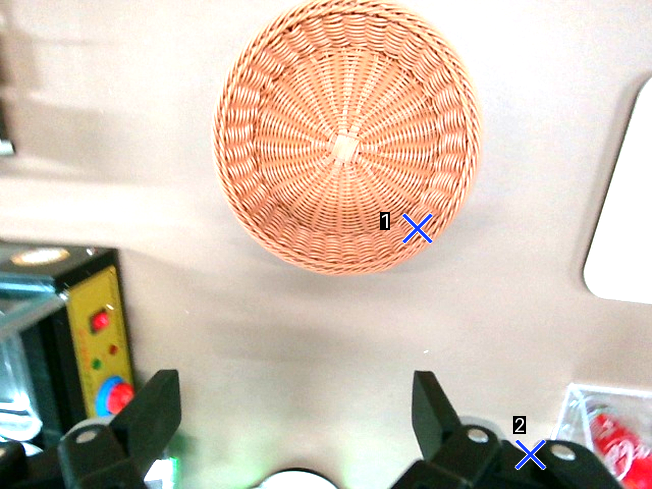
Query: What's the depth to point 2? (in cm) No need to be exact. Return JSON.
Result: {"answer_cm": 10}
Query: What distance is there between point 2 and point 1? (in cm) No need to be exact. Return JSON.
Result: {"answer_cm": 37}
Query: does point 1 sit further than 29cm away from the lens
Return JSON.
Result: {"answer": true}
